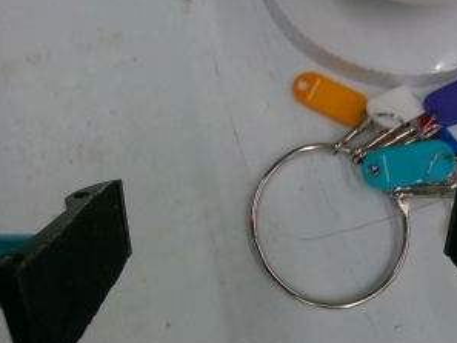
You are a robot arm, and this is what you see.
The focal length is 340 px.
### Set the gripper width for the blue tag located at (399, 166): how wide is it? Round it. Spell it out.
Two centimetres.

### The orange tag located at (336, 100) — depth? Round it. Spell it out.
Nineteen centimetres.

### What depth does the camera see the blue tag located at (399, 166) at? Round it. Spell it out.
Seventeen centimetres.

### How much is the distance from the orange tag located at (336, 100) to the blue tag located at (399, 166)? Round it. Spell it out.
Five centimetres.

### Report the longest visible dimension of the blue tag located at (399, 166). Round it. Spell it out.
Five centimetres.

